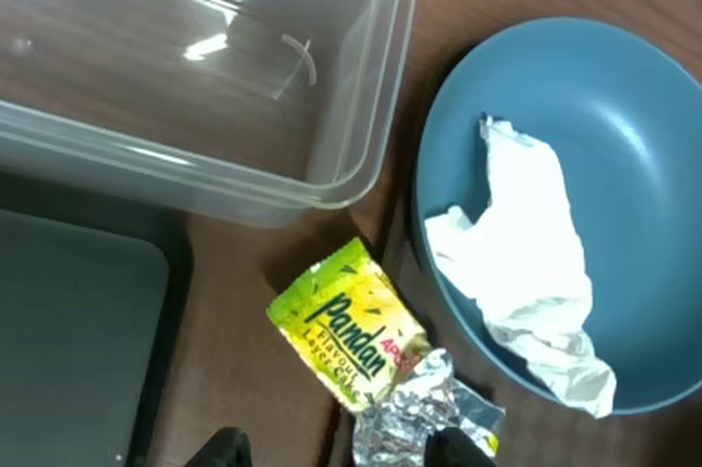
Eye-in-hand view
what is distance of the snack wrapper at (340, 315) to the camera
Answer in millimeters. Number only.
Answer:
272
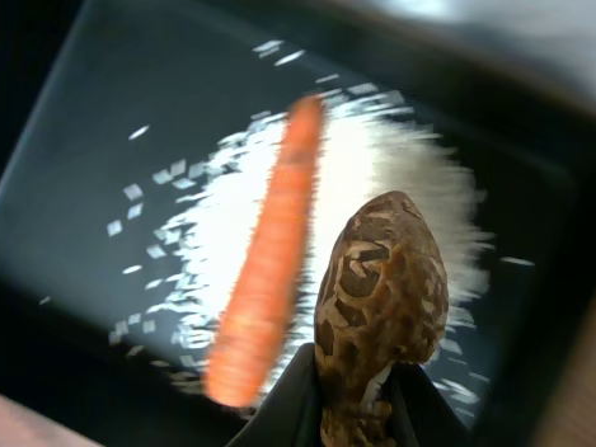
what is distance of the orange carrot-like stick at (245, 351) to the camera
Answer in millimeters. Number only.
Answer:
162
